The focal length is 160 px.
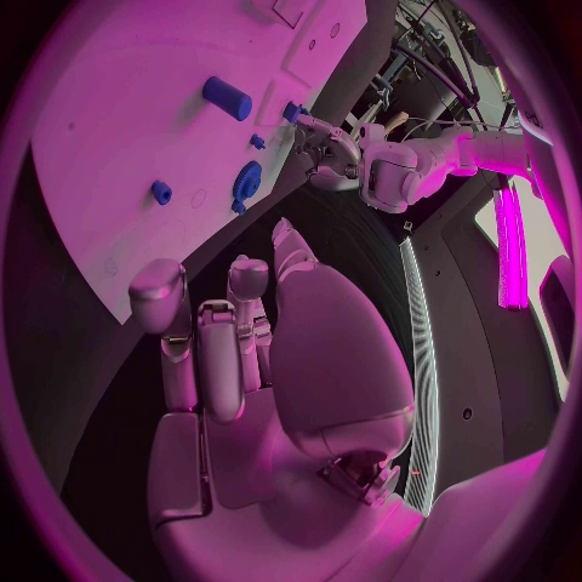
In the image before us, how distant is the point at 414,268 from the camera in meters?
2.012

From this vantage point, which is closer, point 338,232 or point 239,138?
point 239,138

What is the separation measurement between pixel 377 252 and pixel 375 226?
57.4 centimetres

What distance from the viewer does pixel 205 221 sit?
0.220m

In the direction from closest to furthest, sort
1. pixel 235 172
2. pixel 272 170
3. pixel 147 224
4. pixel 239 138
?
pixel 147 224
pixel 239 138
pixel 235 172
pixel 272 170

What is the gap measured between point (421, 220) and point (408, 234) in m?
0.374

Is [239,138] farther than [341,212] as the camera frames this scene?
No

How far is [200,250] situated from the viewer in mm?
273

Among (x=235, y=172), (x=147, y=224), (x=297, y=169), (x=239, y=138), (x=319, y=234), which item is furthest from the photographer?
(x=319, y=234)

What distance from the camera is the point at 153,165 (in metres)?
0.083

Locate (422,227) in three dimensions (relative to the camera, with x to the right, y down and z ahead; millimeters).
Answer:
(2483, -922, 2295)

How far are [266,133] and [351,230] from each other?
1.498 m

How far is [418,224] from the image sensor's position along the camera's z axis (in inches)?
91.52

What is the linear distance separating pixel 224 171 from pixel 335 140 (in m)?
0.180

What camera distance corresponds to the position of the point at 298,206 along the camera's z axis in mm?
1183

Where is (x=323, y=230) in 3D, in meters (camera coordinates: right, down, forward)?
(0.284, -0.370, 1.225)

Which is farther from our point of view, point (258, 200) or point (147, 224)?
point (258, 200)

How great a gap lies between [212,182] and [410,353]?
180.7 cm

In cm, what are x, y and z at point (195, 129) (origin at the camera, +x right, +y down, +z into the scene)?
(-7.5, -10.6, 9.7)

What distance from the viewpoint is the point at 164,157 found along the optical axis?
0.088m

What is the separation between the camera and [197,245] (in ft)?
0.781

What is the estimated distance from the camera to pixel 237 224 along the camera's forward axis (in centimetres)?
36.2

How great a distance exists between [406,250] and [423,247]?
1.010ft
